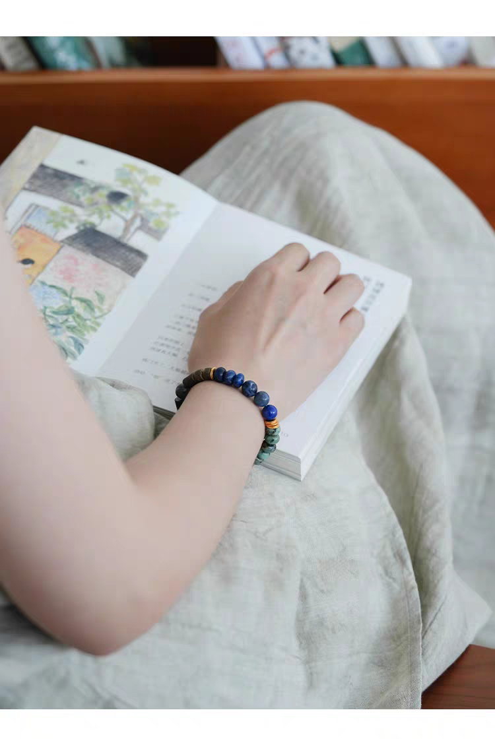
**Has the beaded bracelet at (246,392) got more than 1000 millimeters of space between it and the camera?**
No.

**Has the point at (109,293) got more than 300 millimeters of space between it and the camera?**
Yes.

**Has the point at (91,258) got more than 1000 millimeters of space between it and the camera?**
No.

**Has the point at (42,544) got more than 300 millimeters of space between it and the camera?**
Yes.

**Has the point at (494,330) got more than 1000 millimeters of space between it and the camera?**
No.

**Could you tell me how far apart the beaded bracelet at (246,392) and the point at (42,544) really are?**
16.5 centimeters

